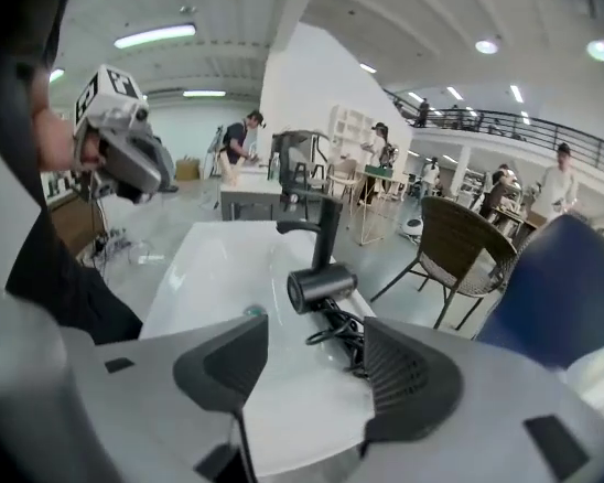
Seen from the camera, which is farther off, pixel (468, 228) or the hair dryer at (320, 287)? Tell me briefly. Pixel (468, 228), I'd say.
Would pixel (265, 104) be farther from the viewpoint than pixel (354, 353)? Yes
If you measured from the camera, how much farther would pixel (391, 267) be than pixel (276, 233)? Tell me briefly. 75.0 cm more distance.
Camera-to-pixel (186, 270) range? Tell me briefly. Looks like 33.8 cm.
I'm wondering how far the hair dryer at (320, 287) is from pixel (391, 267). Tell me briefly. Just about 130.3 cm.
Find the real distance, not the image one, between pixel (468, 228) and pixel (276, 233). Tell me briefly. Best guess: 66.1 cm.
